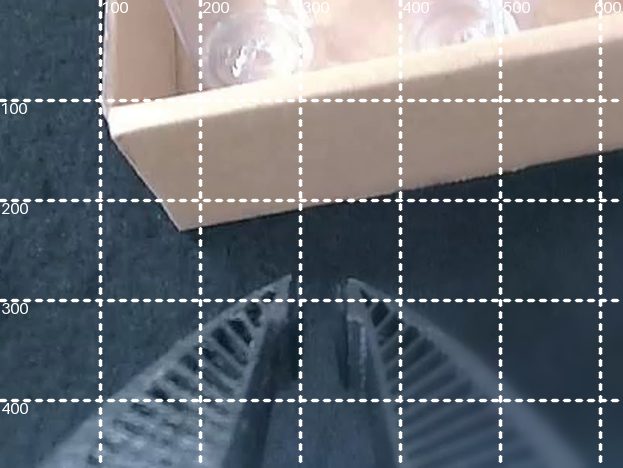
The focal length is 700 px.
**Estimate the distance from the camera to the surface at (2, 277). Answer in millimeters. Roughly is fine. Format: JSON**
{"result_mm": 202}

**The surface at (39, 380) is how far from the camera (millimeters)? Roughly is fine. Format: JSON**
{"result_mm": 188}

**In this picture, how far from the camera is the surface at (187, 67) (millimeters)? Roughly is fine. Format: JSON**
{"result_mm": 213}

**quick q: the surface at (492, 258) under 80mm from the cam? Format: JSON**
{"result": false}

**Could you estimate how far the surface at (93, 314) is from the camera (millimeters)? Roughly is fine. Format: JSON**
{"result_mm": 192}

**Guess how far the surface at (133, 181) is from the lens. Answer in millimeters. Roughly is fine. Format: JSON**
{"result_mm": 206}

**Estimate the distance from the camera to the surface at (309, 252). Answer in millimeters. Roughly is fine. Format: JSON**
{"result_mm": 188}

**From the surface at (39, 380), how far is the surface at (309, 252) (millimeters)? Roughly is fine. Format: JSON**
{"result_mm": 75}

